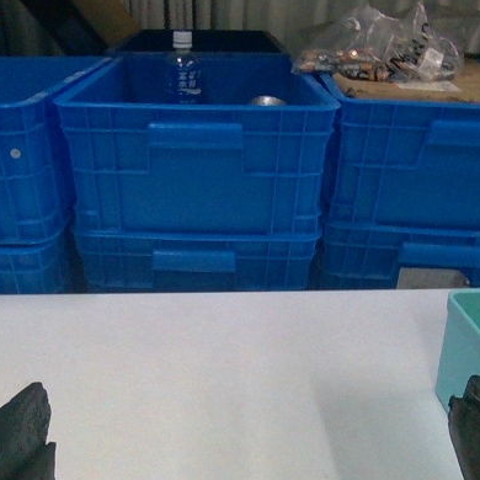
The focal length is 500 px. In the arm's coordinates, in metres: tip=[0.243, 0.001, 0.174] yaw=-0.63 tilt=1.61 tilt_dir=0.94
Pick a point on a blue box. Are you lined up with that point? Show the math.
Blue box: pixel (479, 334)
Where the gripper would land if lowered straight down: below the image
Gap right in the image ≈ 0.186 m
Gap up in the image ≈ 0.220 m
Image right, in the arm's axes = (cos(yaw), sin(yaw)) = (cos(-0.63), sin(-0.63)) = (0.808, -0.589)
Image up, in the arm's axes = (-sin(yaw), cos(yaw)) = (0.589, 0.808)
Move = gap right × image right + gap up × image up = 0.186 × (0.808, -0.589) + 0.220 × (0.589, 0.808) = (0.280, 0.068) m
Target = tip + move = (0.243, 0.001) + (0.280, 0.068) = (0.523, 0.069) m
Length of the move = √(0.280² + 0.068²) = 0.288 m
Lined up (within 0.02 m)? 0.288 ≥ 0.02, so no
